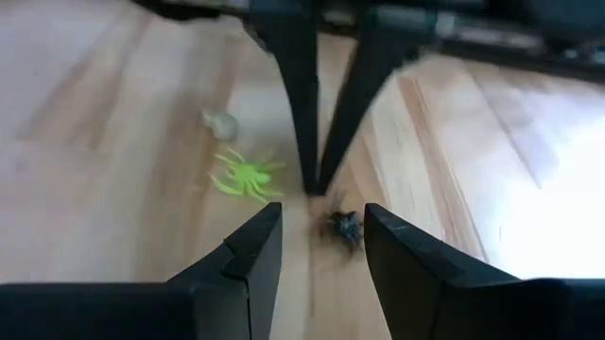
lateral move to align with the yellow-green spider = left 3.5 centimeters
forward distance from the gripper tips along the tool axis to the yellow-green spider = 3.8 centimeters
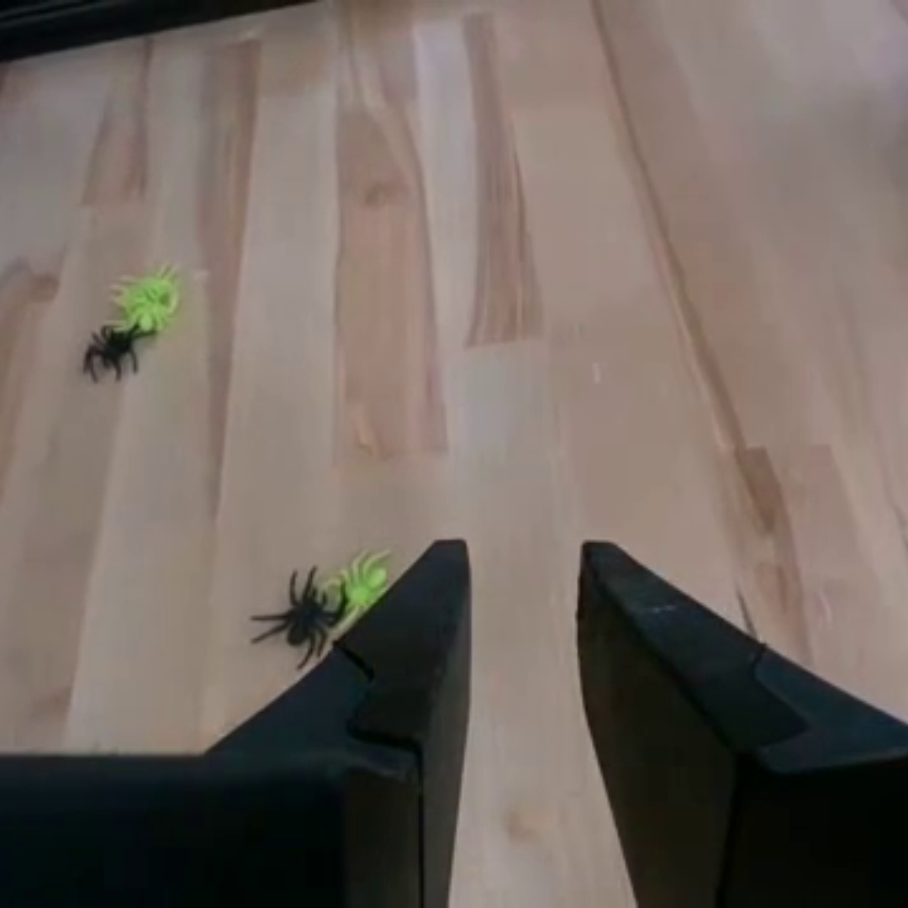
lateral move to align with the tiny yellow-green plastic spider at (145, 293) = left 15.2 centimeters
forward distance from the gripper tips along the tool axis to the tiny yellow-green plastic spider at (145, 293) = 26.9 centimeters
